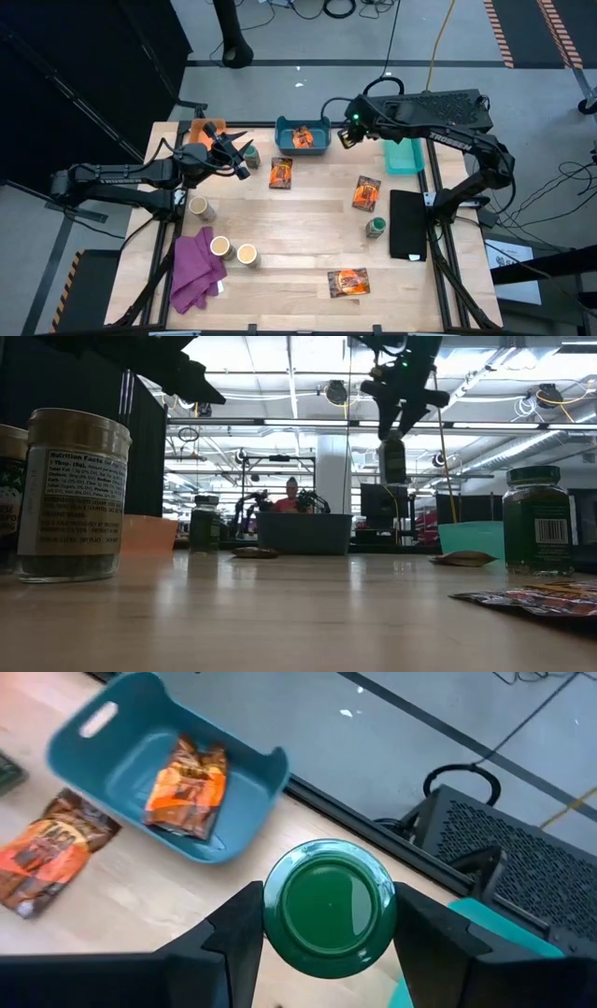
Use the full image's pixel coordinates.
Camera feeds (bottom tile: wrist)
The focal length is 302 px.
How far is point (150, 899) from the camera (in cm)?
31.8
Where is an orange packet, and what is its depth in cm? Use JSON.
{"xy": [186, 785], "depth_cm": 34.3}
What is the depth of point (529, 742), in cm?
163.1
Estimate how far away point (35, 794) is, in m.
0.334
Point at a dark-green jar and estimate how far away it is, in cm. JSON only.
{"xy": [328, 908], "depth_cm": 9.3}
